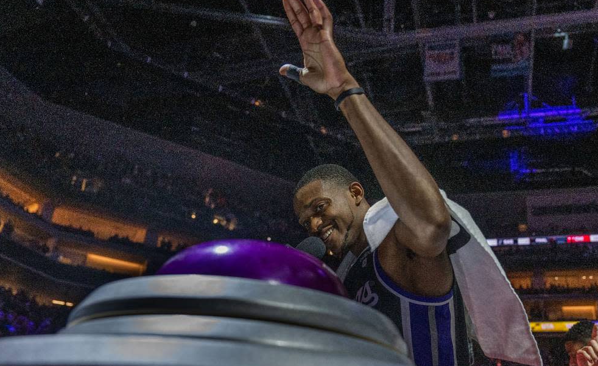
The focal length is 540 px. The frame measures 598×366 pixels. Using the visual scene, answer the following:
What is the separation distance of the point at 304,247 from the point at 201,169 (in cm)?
2224

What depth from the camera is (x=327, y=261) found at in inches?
79.0

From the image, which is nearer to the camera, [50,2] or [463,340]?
[463,340]

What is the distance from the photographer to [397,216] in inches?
49.4

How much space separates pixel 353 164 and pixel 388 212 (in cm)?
1318

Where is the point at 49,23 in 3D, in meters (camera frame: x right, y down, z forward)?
(-5.77, -3.70, 12.65)

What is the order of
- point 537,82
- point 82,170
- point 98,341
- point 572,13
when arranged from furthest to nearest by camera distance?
point 82,170 > point 537,82 > point 572,13 > point 98,341

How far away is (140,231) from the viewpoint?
991 inches

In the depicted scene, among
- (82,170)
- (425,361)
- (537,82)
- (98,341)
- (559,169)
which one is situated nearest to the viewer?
(98,341)

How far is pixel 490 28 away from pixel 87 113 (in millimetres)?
15648

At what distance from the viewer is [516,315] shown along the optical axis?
4.03 feet

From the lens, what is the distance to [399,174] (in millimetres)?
1039

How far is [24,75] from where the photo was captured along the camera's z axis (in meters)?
17.4

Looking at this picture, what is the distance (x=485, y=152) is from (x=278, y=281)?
49.3 ft

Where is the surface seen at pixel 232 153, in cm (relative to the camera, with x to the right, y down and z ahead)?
(-227, -101, 1843)

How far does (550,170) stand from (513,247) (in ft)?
27.6

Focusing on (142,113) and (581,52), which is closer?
(581,52)

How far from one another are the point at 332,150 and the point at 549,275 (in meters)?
16.7

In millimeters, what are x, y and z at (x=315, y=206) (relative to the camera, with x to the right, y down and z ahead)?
(60, 86, 1978)

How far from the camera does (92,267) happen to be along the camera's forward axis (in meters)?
22.4

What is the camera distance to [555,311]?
2555 cm

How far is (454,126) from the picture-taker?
1352 cm

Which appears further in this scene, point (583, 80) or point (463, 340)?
point (583, 80)
